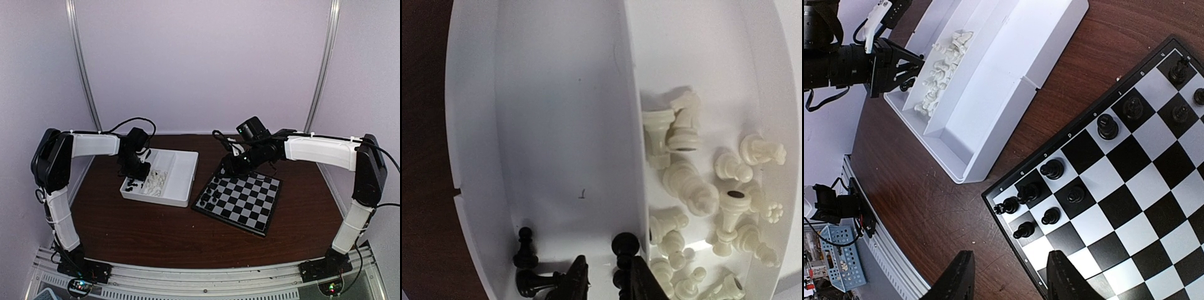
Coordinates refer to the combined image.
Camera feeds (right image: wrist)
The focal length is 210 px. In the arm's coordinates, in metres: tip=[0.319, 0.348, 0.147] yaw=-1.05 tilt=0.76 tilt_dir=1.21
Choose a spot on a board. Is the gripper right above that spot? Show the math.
Board: pixel (1154, 206)
Going straight down, the gripper lands at: (1072, 218)
Offset right in the image ~ 0.078 m
Offset up in the image ~ 0.009 m
Image right, in the arm's axes = (cos(yaw), sin(yaw)) = (cos(-1.05), sin(-1.05)) = (0.498, -0.867)
Image up, in the arm's axes = (-sin(yaw), cos(yaw)) = (0.867, 0.498)
Move = offset right * image right + offset up * image up = 0.078 * (0.498, -0.867) + 0.009 * (0.867, 0.498) = (0.047, -0.063) m
Goal = tip + move = (0.319, 0.348) + (0.047, -0.063) = (0.366, 0.285) m
Length of the move = sqrt(0.047**2 + (-0.063)**2) = 0.079 m
Lined up (within 0.02 m)? 0.079 >= 0.02, so no
